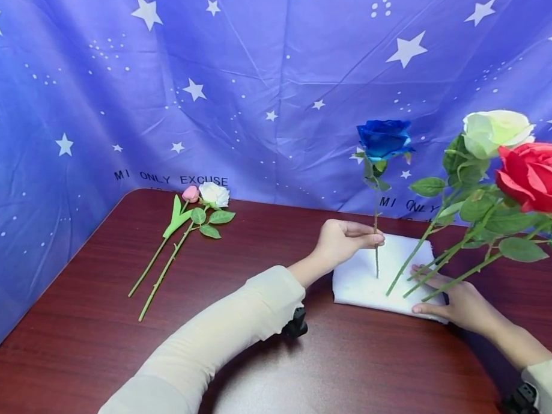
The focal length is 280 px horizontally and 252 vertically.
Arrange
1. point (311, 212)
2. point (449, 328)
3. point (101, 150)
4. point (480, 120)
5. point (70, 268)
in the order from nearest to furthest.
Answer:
point (480, 120) → point (449, 328) → point (70, 268) → point (101, 150) → point (311, 212)

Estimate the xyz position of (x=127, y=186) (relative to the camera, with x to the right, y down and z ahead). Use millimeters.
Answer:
(-370, -57, 686)

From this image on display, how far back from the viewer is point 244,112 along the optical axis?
49.4cm

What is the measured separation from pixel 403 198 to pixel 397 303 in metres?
0.264

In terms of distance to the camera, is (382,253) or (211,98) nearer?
(211,98)

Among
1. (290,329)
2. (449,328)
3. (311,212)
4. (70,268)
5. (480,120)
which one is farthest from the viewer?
(311,212)

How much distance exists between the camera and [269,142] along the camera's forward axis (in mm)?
535

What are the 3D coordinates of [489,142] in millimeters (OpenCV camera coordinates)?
(240, -81, 323)

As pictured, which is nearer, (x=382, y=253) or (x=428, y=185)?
(x=428, y=185)

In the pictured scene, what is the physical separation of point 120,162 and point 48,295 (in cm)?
32.6

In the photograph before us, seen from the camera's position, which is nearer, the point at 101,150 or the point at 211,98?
the point at 211,98

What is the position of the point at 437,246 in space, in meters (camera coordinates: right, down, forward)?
(0.331, 0.090, 0.583)

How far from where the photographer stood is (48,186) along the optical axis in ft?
1.494

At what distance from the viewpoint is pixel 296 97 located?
1.518ft

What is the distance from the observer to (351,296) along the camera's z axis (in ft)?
1.620

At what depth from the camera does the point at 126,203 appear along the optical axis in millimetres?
667

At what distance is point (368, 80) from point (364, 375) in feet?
1.614

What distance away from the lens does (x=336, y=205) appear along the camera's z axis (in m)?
0.665

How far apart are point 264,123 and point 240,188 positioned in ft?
0.729

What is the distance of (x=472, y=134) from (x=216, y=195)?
1.551 ft

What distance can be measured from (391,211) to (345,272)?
231 mm

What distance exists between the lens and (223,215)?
63.6cm

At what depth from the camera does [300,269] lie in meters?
0.392
